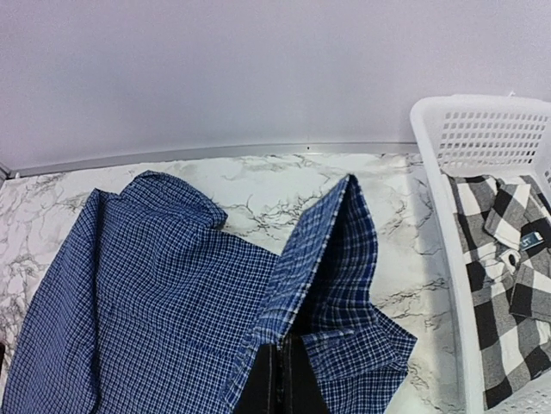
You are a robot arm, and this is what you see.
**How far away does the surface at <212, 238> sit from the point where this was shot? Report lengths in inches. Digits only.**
13.2

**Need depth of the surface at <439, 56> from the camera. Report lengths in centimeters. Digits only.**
26.1

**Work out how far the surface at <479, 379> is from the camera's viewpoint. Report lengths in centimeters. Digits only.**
14.3

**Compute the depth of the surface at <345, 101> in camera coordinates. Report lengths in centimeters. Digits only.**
34.3

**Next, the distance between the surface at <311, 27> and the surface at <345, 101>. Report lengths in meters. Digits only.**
0.108

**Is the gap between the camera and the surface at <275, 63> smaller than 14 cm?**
nope

